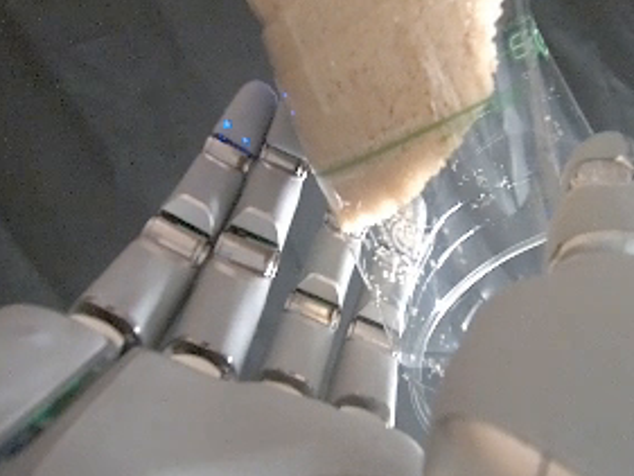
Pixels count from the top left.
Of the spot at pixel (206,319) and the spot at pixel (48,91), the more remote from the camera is the spot at pixel (48,91).
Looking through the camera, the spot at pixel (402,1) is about 9.6 centimetres away.
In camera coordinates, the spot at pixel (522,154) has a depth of 10.1 centimetres.
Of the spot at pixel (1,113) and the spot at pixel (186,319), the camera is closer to the spot at pixel (186,319).
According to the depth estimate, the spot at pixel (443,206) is 10.2 centimetres from the camera.
